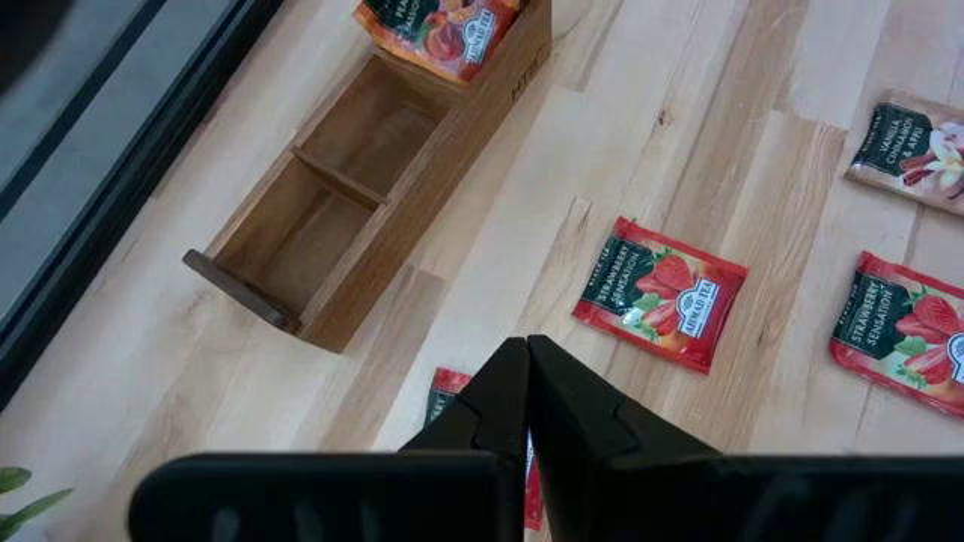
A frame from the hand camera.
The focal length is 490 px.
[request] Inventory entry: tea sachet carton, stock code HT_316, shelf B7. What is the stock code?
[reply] HT_316
[request] The red strawberry sachet at (658, 294) — how wide is it in reality? [inches] Return JSON.
[reply] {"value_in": 2.9}
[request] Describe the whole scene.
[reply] A wooden box with compartments sits on a light wood surface, with an orange sachet at one end of it. Several red sachets and a vanilla and apple one lie around, and a black gripper reaches in from the bottom. A black-framed item is at the upper left and some green leaves show at the lower left.
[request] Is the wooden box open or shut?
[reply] Open at the top
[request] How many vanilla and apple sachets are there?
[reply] One
